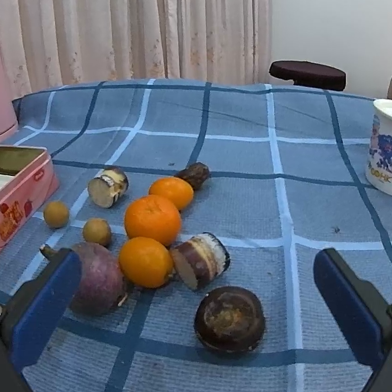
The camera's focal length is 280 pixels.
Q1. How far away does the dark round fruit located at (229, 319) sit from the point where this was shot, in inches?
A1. Somewhere near 6.0 inches.

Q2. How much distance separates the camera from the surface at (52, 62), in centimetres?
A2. The depth is 99.5 centimetres.

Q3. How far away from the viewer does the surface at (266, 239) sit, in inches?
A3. The depth is 9.3 inches.

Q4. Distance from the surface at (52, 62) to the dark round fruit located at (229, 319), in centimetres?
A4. Best guess: 123.4 centimetres.

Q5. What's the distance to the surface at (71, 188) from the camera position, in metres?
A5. Maybe 0.309 metres.

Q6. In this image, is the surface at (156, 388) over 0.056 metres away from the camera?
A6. yes

